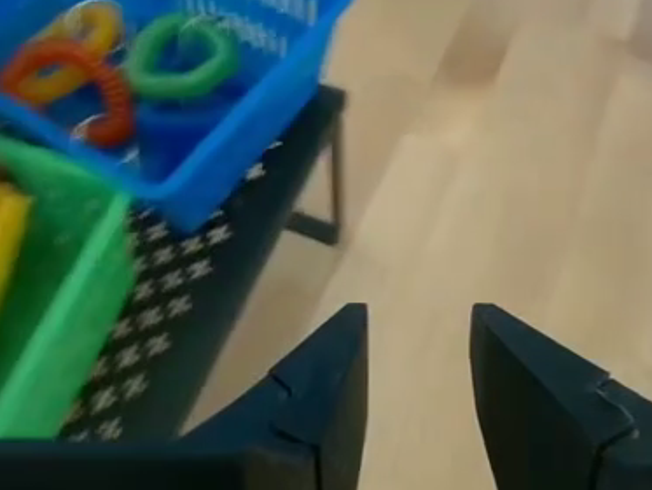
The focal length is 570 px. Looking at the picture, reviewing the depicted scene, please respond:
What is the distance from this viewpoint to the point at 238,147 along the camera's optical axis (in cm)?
20.9

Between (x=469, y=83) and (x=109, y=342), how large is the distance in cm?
35.5

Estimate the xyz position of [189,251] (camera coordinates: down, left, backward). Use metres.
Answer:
(0.002, 0.053, -0.225)

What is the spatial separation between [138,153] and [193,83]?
36mm

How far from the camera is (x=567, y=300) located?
0.375 metres

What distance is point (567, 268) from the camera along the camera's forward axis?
1.261ft

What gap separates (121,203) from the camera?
0.175 metres

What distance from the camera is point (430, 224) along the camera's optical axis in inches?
15.78

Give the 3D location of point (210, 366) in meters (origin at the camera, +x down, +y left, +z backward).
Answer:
(0.044, 0.042, -0.210)

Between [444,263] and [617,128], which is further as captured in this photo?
[617,128]

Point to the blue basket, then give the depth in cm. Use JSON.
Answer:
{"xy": [63, 60], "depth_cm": 23.7}

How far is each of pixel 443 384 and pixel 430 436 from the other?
0.107 ft

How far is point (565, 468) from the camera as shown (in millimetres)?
65

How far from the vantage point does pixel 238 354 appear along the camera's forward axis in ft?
1.194

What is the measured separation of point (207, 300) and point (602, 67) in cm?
40.9

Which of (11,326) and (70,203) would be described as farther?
(11,326)

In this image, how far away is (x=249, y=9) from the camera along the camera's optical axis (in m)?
0.240
